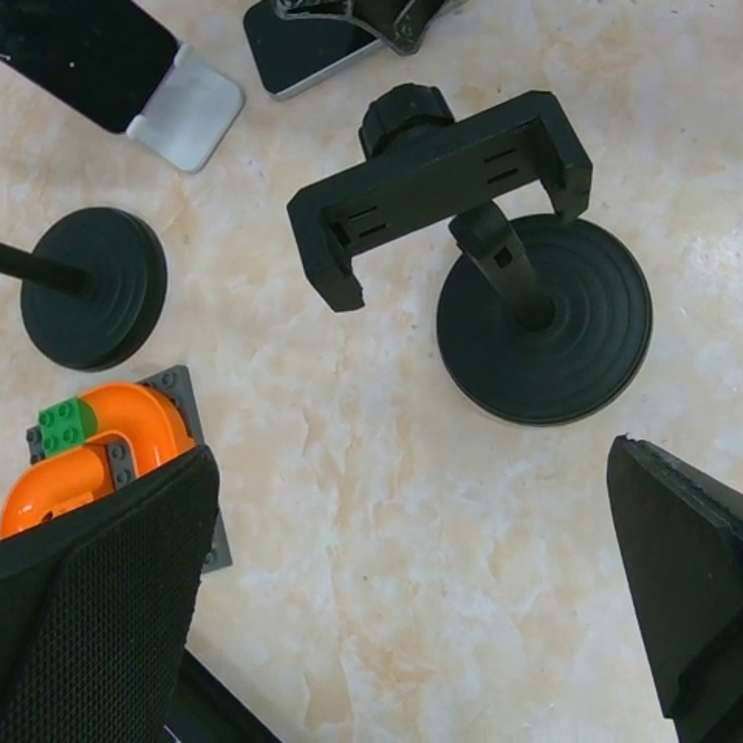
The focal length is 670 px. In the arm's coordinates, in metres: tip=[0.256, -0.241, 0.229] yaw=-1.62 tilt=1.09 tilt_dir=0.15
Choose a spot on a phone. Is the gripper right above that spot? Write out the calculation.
Phone: pixel (307, 47)
Going straight down, the gripper lands at: (564, 480)
Gap right in the image: about -0.147 m
Gap up in the image: about 0.271 m
Image right, in the arm's axes = (cos(yaw), sin(yaw)) = (cos(-1.62), sin(-1.62)) = (-0.049, -0.999)
Image up, in the arm's axes = (-sin(yaw), cos(yaw)) = (0.999, -0.049)
Move = gap right * image right + gap up * image up = -0.147 * (-0.049, -0.999) + 0.271 * (0.999, -0.049) = (0.278, 0.134) m
New position = tip + move = (0.256, -0.241) + (0.278, 0.134) = (0.534, -0.107) m
Length of the move = sqrt(0.278^2 + 0.134^2) = 0.309 m
Lined up (within 0.02 m)? 0.309 >= 0.02, so no
